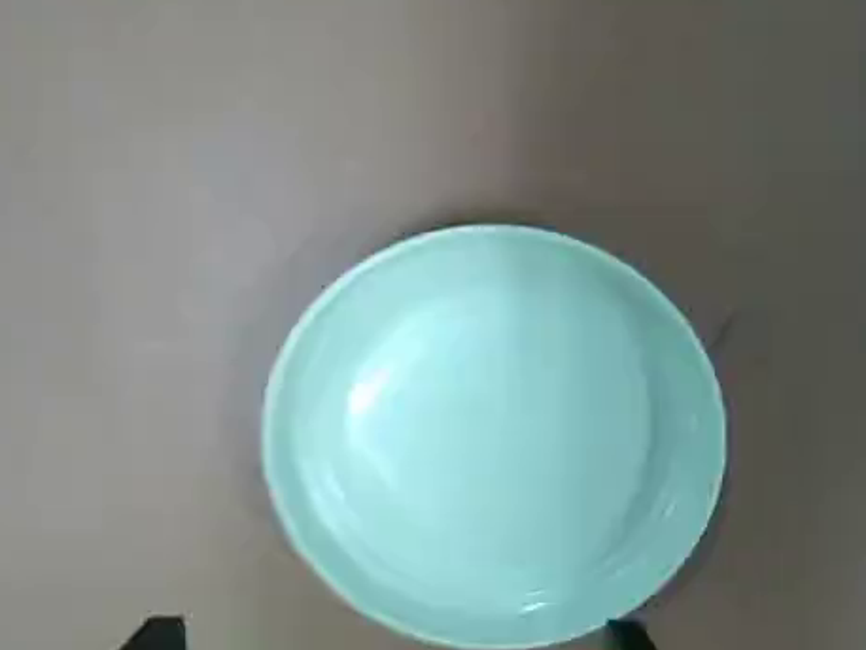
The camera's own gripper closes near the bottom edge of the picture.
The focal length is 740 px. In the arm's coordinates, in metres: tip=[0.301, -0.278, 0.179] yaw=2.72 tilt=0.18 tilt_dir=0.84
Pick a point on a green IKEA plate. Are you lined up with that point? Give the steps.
Green IKEA plate: pixel (496, 410)
Going straight down, the gripper lands at: (448, 389)
Error right in the picture ≈ 0.021 m
Error up in the picture ≈ -0.010 m
Picture right, in the arm's axes = (cos(yaw), sin(yaw)) = (cos(2.72), sin(2.72)) = (-0.912, 0.409)
Picture up, in the arm's axes = (-sin(yaw), cos(yaw)) = (-0.409, -0.912)
Move = error right × picture right + error up × picture up = 0.021 × (-0.912, 0.409) + (-0.010) × (-0.409, -0.912) = (-0.015, 0.018) m
New position = tip + move = (0.301, -0.278) + (-0.015, 0.018) = (0.286, -0.260) m
Length of the move = √((-0.015)² + 0.018²) = 0.023 m
Lined up (within 0.02 m)? 0.023 ≥ 0.02, so no
